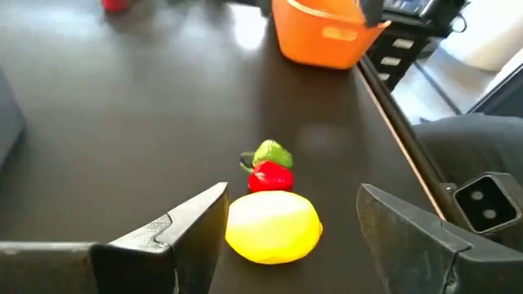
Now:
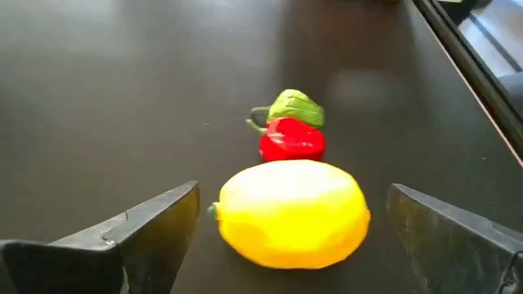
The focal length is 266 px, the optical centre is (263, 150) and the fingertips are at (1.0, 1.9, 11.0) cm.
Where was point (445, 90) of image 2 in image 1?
[379, 139]
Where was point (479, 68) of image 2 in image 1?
[403, 122]
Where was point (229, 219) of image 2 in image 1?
[231, 230]
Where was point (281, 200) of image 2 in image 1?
[266, 217]
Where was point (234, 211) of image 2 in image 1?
[236, 224]
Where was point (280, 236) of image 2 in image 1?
[265, 239]
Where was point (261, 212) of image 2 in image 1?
[253, 225]
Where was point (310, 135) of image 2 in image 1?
[283, 173]
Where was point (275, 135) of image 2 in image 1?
[260, 174]
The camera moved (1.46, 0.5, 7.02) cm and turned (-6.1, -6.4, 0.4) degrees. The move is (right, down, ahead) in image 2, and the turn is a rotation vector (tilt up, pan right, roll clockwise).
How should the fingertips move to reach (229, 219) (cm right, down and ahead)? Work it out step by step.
Same point in image 1: (231, 230)
Lens distortion: small
Without the rotation = (231, 230) rotated by (6.1, 6.4, -0.4) degrees = (262, 200)
Shift in x = 262 − 229 = 33 px
Pixels from centre = 262 − 263 = -1 px
Depth = (focal length × move right − pixels from centre × move ahead) ÷ shift = (266 × 1.46 − (-1) × 7.02) ÷ 33 = (388.36 − (-7.02)) ÷ 33 = 395.38 ÷ 33 = 12.0 cm
Right of the camera = (x − centre x) × depth ÷ focal length = (229 − 263) × 12.0 ÷ 266 = -1.5 cm
Down from the camera = (y − centre y) × depth ÷ focal length = (219 − 150) × 12.0 ÷ 266 = 3.1 cm
Offset = (right, down, depth) − fingertips = (-1.5, 3.1, 12.0) − (1.0, 1.9, 11.0) = (-2.5, 1.2, 1.0) cm
Would the fingertips close on that exact spot? maybe
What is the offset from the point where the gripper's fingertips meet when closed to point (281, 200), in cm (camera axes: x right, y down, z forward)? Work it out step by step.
Same point in image 1: (266, 217)
Lens distortion: small
Without the rotation = (266, 217) rotated by (6.1, 6.4, -0.4) degrees = (296, 188)
Shift in x = 296 − 281 = 15 px
Pixels from centre = 296 − 263 = 33 px
Depth = (focal length × move right − pixels from centre × move ahead) ÷ shift = (266 × 1.46 − 33 × 7.02) ÷ 15 = (388.36 − 231.66) ÷ 15 = 156.7 ÷ 15 = 10.4 cm
Right of the camera = (x − centre x) × depth ÷ focal length = (281 − 263) × 10.4 ÷ 266 = 0.7 cm
Down from the camera = (y − centre y) × depth ÷ focal length = (200 − 150) × 10.4 ÷ 266 = 2.0 cm
Offset = (right, down, depth) − fingertips = (0.7, 2.0, 10.4) − (1.0, 1.9, 11.0) = (-0.3, 0.1, -0.6) cm
Would the fingertips close on that exact spot? yes
